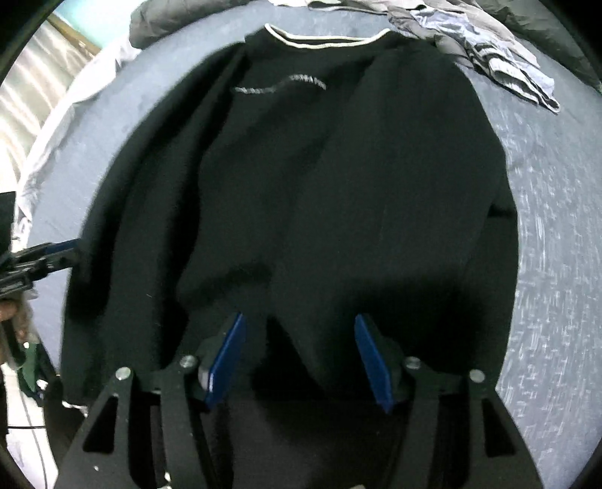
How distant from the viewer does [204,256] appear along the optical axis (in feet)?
0.529

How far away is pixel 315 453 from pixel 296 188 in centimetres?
17.9

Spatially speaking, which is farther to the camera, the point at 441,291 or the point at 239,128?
the point at 239,128

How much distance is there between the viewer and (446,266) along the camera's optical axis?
11.9 cm

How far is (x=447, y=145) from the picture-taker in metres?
0.123

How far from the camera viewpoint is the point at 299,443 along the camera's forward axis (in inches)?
4.39

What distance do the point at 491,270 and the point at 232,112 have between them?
0.262 m

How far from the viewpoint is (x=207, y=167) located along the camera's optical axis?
17.7cm

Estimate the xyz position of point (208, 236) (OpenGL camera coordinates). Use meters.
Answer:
(-0.069, 0.016, -0.164)

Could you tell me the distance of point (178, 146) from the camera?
180 mm

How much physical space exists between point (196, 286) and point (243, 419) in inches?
4.00

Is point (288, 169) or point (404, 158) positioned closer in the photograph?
point (404, 158)

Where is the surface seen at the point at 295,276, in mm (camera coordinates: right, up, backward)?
(-3, -12, -141)

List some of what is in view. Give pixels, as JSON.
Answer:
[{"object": "pale sheet", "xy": [49, 150]}]

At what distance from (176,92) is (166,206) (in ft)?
0.473

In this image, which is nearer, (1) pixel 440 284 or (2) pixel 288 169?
(1) pixel 440 284

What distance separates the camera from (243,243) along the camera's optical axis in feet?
0.513

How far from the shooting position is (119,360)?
14.4 centimetres
